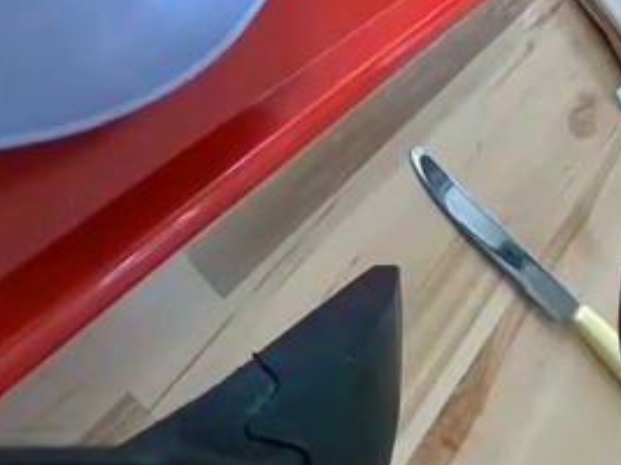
the spot at pixel (336,17) further than 0.56 m from cam No.
Can you tell how much farther the camera is from the spot at pixel (596,47) than from the spot at pixel (22,247) (m)? Roughly 0.18 m.
i need the depth for the spot at pixel (508,282)
Give it in m. Roughly 0.32 m.
Which is further into the scene, the spot at pixel (177,22) or the spot at pixel (447,447)? The spot at pixel (447,447).
What's the range from the camera to the spot at pixel (96,394) (m)? Roughly 0.23 m.
Judging from the image, how far is the spot at pixel (96,394) from the spot at pixel (508,282) (m)? Roughly 0.17 m.
